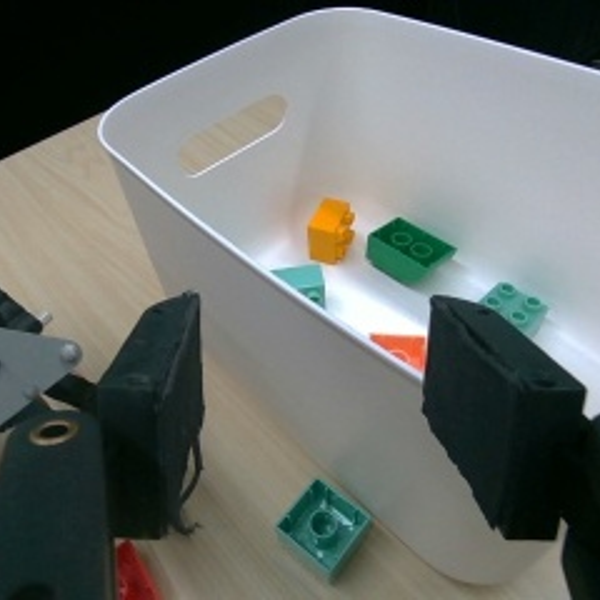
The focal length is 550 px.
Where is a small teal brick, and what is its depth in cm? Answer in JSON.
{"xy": [528, 313], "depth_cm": 30.6}
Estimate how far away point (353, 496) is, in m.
0.264
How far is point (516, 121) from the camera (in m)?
0.279
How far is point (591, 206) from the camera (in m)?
0.271
